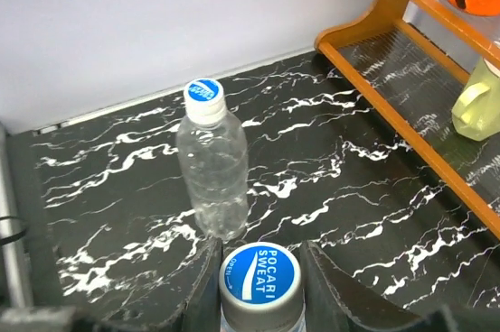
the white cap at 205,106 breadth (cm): 3
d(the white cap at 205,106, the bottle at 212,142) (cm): 4
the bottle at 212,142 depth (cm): 29
